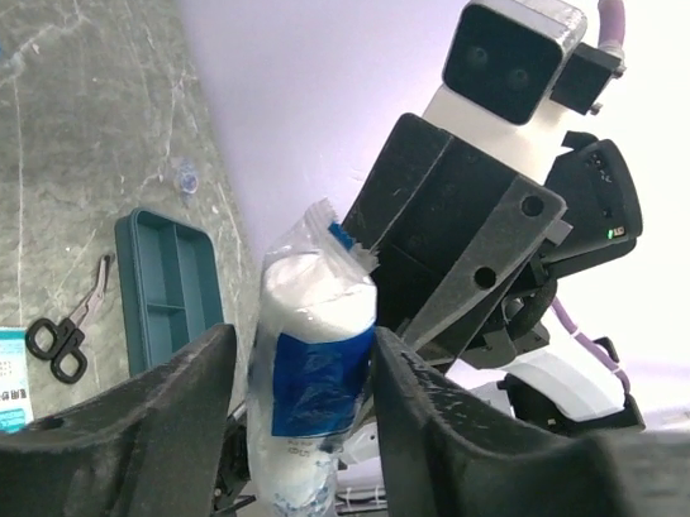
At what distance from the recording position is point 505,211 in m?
0.186

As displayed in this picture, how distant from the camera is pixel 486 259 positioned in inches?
7.16

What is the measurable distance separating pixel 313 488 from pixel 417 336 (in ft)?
0.198

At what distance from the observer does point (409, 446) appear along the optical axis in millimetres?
84

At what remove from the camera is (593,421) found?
0.470 meters

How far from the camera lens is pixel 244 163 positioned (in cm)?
86.9

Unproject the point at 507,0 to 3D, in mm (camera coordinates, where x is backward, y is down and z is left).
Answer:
(-183, -93, -58)

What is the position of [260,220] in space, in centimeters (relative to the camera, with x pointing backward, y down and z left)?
(-87.9, -6.7, 15.1)

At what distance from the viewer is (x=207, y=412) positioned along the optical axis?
11.2 cm

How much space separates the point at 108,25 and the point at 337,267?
0.629m

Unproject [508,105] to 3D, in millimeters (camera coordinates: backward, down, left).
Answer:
(-202, -61, -65)

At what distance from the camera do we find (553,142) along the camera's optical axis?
21.0 cm

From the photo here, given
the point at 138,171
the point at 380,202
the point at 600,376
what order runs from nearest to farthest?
the point at 380,202, the point at 600,376, the point at 138,171

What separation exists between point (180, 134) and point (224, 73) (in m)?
0.211

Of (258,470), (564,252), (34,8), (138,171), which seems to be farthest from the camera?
(138,171)

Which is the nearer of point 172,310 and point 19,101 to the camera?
point 19,101

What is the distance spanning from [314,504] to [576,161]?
213 millimetres

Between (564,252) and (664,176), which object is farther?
(664,176)

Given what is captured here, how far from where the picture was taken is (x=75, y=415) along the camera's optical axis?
0.077m

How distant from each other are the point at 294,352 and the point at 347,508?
88.3cm

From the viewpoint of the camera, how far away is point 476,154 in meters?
0.200

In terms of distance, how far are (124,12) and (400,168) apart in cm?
61.8

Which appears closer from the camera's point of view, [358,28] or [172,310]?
[172,310]
